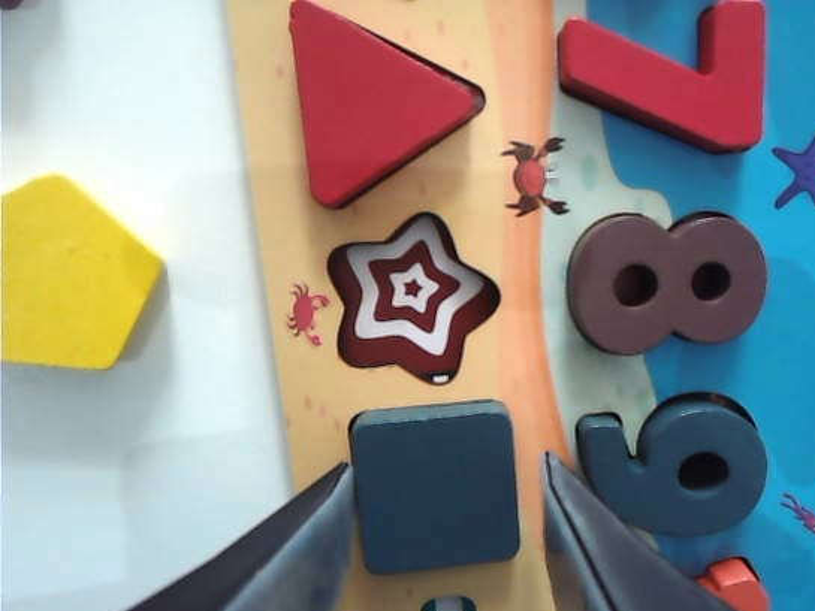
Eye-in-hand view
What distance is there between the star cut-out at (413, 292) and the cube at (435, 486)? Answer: 1.6 inches
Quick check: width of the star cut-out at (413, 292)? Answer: 1.3 inches
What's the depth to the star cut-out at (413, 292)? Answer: 5.6 inches
